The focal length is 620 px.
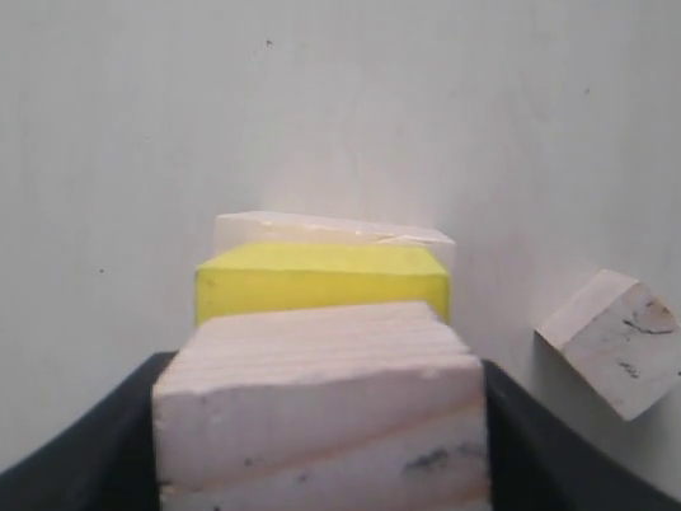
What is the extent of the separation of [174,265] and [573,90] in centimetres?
19.4

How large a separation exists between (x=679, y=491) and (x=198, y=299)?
24.3 cm

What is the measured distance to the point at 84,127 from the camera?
0.289 metres

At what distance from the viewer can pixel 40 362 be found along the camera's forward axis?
0.300m

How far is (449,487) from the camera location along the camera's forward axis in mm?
92

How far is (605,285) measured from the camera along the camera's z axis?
0.261 m

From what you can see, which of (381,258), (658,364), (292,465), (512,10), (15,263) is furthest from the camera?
(15,263)

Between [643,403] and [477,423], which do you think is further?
[643,403]

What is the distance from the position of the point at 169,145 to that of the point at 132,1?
6.7 cm

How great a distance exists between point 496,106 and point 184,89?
0.140 metres

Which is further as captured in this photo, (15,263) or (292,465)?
(15,263)

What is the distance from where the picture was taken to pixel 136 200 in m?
0.290

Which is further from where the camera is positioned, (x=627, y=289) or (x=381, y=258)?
(x=627, y=289)

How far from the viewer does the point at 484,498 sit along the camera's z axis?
0.305ft

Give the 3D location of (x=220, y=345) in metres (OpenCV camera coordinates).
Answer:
(-0.021, 0.016, 0.110)

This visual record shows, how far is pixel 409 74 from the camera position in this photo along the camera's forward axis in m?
0.276

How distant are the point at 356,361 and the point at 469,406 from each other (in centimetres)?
1.7

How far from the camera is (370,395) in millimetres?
91

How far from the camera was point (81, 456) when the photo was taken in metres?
0.080

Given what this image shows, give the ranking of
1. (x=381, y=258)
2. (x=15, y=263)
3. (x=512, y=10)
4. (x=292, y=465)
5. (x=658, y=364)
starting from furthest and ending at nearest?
(x=15, y=263)
(x=512, y=10)
(x=658, y=364)
(x=381, y=258)
(x=292, y=465)

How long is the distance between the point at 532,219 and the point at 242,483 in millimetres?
228

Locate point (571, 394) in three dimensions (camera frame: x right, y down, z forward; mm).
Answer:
(101, 61, 282)

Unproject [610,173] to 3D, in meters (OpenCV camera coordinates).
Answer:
(0.116, -0.035, 0.273)
